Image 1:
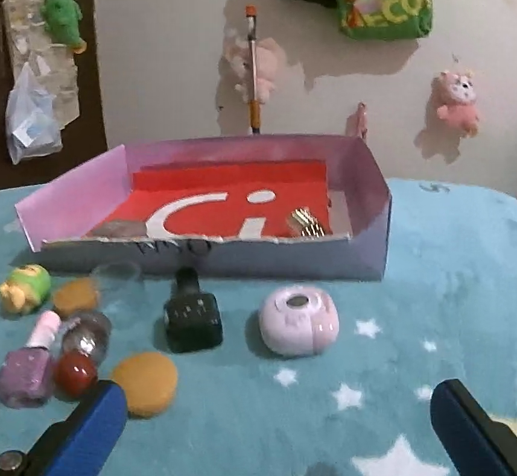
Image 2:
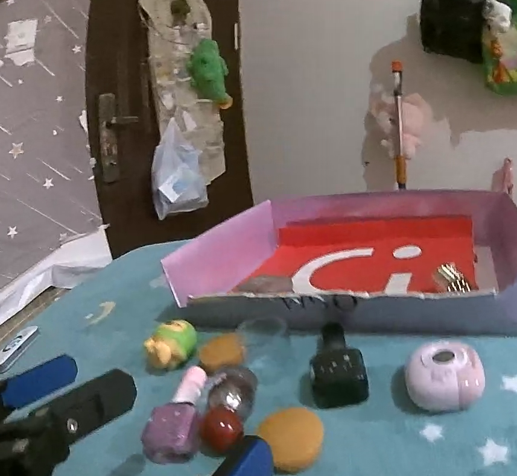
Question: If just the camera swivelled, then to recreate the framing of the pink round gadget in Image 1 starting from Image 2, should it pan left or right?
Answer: right

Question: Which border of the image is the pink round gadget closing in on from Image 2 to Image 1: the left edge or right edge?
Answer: left edge

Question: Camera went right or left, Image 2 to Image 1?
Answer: right

